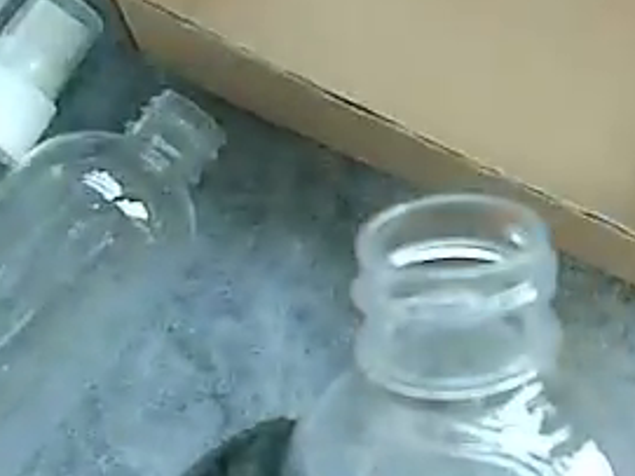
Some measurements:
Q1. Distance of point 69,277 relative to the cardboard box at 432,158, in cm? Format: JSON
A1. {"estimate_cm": 9.1}

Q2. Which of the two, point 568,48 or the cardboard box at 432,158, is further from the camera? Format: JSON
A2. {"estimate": "point 568,48"}

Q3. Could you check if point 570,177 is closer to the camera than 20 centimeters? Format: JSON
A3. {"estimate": false}

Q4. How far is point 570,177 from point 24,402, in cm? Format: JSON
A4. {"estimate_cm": 13.8}

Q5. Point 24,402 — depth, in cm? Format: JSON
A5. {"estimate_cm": 25.4}

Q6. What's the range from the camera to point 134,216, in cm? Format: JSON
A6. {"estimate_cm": 26.5}

